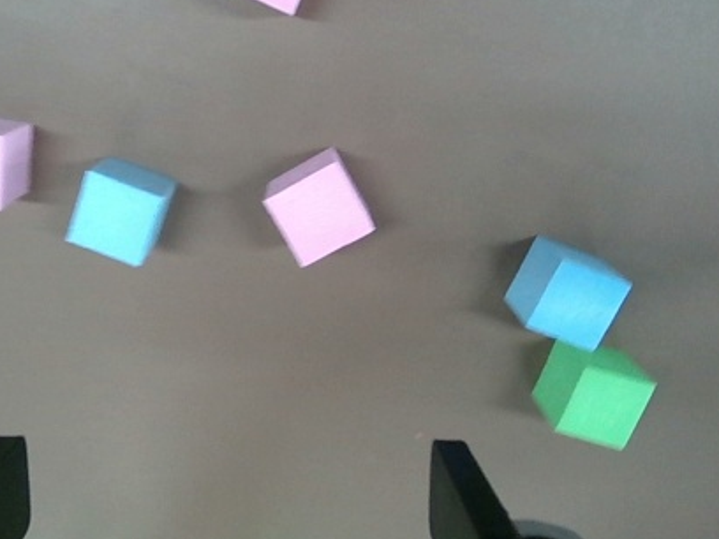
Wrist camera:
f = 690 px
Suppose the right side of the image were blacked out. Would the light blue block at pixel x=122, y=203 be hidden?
No
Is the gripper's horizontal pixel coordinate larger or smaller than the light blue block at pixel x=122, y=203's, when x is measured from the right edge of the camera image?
Smaller
